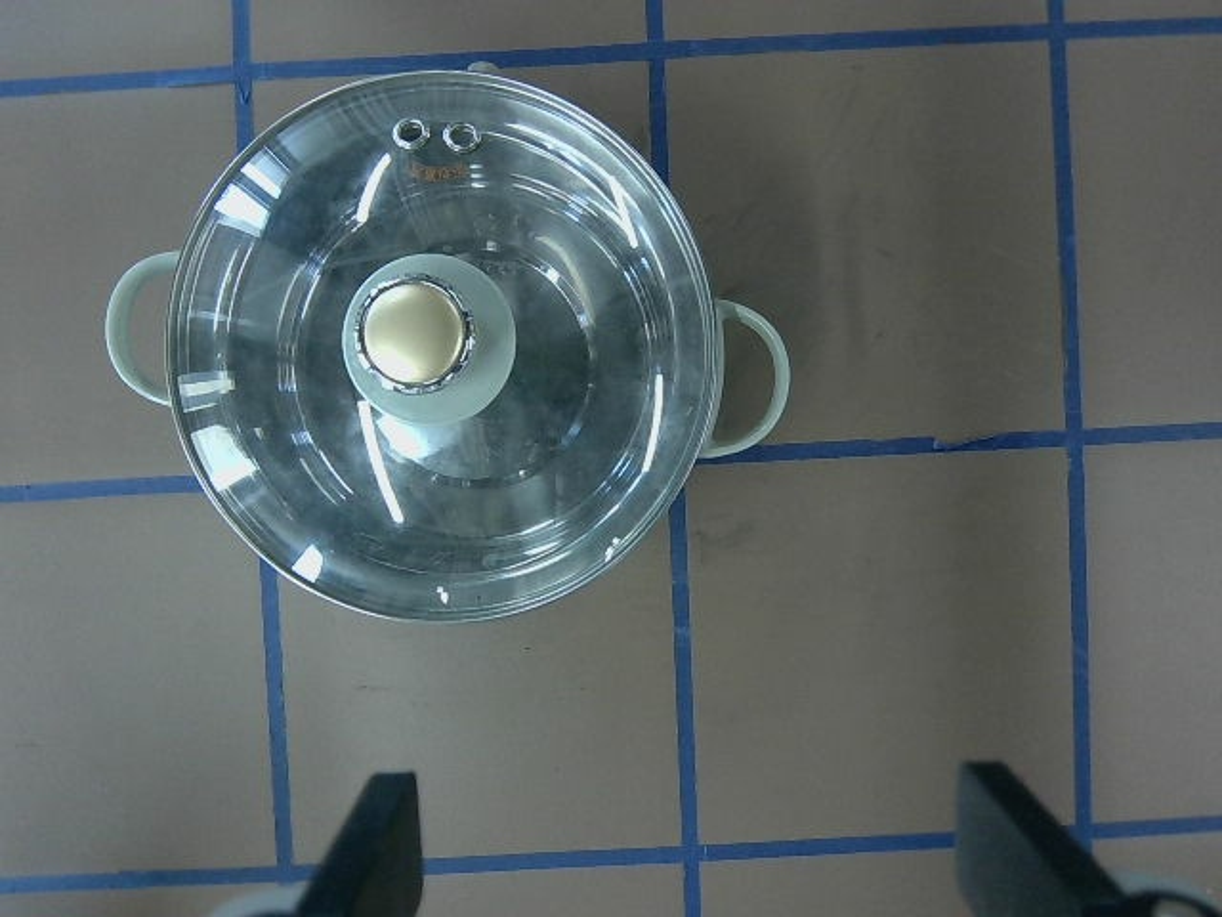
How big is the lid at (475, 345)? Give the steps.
Real size ≈ 24.3 cm
Opposite edges: (168, 345), (720, 345)
Apparent size = 720 - 168 = 552 px
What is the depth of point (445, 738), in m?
0.527
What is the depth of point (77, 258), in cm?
51.6
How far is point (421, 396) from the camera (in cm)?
33.5
